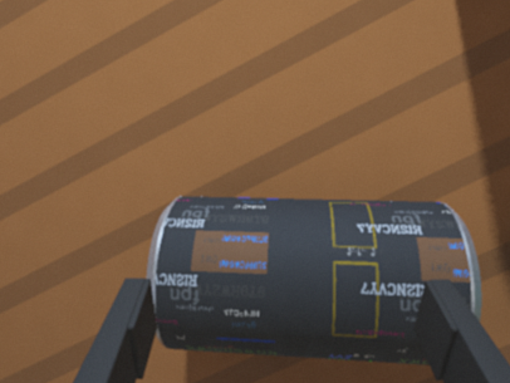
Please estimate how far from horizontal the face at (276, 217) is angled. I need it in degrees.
57 deg
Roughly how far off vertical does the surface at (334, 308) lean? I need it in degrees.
88 deg
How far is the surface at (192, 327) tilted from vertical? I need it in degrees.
67 deg
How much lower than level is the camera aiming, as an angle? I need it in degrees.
82 deg
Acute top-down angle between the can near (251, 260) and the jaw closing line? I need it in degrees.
0 deg
